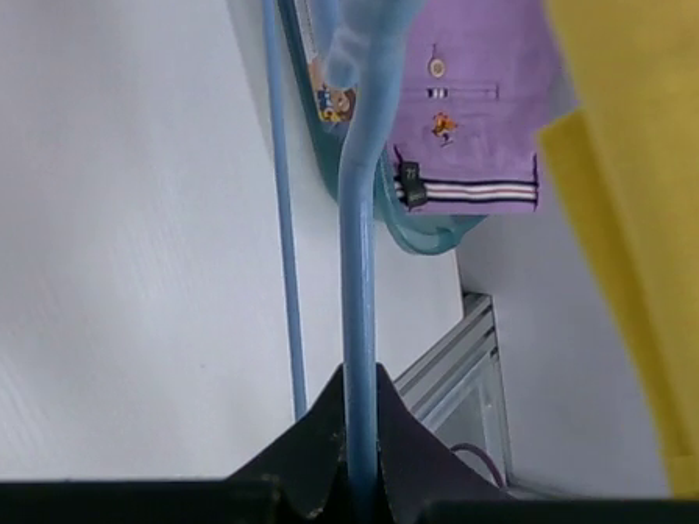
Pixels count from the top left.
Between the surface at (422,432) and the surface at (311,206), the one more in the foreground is the surface at (422,432).
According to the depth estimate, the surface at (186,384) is 405 mm from the camera.
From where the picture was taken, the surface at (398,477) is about 79 mm away.
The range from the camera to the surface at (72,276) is 341 mm.
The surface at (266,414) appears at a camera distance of 465 mm.
